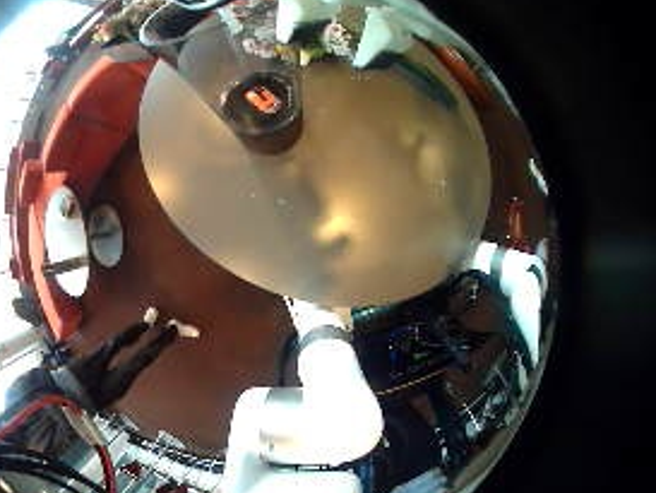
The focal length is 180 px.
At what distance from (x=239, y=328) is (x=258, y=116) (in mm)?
1427

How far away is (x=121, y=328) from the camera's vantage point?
37.36 inches

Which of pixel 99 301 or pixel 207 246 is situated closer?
pixel 207 246

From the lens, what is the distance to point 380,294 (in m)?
0.37

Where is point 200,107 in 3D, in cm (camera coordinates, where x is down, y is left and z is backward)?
(-30.5, 21.7, -25.6)

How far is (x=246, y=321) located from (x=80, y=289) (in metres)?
1.40

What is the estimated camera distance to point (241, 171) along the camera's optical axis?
0.29 m

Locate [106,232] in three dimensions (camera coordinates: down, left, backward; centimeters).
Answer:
(-22.3, 192.3, -78.5)

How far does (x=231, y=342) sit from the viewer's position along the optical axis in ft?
3.95

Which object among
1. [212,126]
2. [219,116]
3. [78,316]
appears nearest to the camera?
[219,116]

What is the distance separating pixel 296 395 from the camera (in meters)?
0.17

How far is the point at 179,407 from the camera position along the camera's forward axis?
1193 millimetres

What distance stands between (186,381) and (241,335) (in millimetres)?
1045

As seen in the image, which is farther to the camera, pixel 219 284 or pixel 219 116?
pixel 219 284

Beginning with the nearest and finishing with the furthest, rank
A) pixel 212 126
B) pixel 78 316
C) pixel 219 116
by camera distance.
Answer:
pixel 219 116, pixel 212 126, pixel 78 316

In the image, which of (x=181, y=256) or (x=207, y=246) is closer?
(x=207, y=246)

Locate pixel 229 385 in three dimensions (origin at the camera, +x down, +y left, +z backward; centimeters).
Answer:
(138.4, 81.5, -125.7)

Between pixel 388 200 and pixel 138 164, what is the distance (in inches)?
70.93

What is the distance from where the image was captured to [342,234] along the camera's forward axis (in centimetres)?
34.2

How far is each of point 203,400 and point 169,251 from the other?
5.857ft

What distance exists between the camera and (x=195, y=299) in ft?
3.63

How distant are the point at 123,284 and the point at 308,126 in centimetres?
206.5

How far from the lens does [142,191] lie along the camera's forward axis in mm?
907
